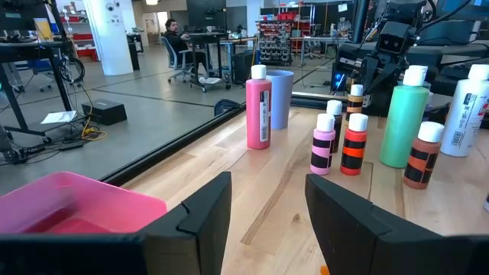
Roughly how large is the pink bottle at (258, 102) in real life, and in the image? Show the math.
Real span: about 15.2 cm
Endpoints: (258, 65), (258, 148)
Span in pixels = 148 - 65 = 83 px
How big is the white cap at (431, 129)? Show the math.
Real span: about 2.7 cm
Endpoints: (428, 141), (433, 122)
Span in pixels = sqrt((433 - 428)^2 + (141 - 122)^2) = 20 px
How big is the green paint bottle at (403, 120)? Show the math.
Real span: about 16.4 cm
Endpoints: (392, 166), (417, 66)
Span in pixels = sqrt((417 - 392)^2 + (166 - 66)^2) = 103 px
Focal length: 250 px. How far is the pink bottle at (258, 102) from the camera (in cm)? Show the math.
Distance from the camera = focal length * real span / span in pixels = 250 * 15.2 / 83 = 45.8 cm
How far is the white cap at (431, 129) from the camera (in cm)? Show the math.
Distance from the camera = focal length * real span / span in pixels = 250 * 2.7 / 20 = 33.8 cm
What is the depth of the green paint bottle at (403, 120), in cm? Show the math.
Distance from the camera = focal length * real span / span in pixels = 250 * 16.4 / 103 = 39.8 cm
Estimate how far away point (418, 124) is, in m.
0.400
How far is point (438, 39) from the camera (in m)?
0.804
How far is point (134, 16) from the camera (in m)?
4.813
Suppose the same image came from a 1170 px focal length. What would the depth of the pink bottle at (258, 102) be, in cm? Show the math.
Distance from the camera = focal length * real span / span in pixels = 1170 * 15.2 / 83 = 214.3 cm
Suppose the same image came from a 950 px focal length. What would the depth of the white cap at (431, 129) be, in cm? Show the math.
Distance from the camera = focal length * real span / span in pixels = 950 * 2.7 / 20 = 128.2 cm
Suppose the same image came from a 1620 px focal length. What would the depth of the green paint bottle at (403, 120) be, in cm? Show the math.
Distance from the camera = focal length * real span / span in pixels = 1620 * 16.4 / 103 = 257.9 cm
